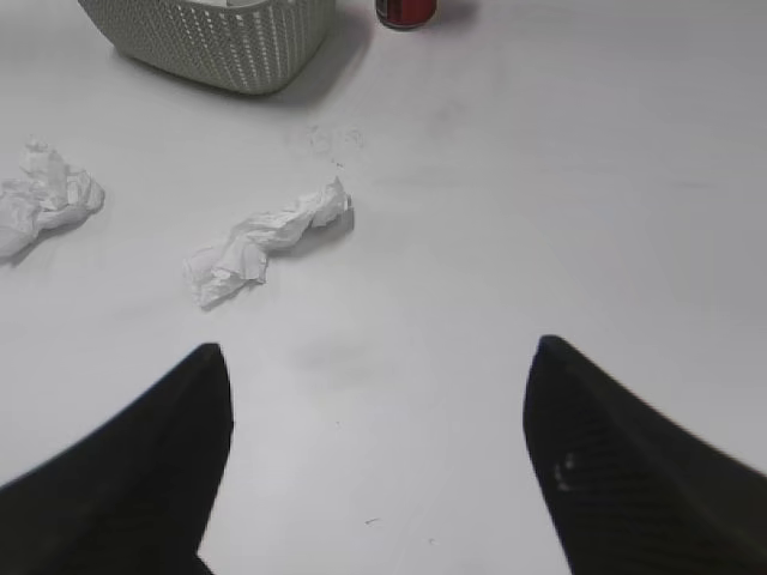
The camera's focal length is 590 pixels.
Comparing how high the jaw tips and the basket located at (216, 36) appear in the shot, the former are lower.
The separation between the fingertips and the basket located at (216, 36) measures 0.37 m.
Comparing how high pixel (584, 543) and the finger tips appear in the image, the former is lower.
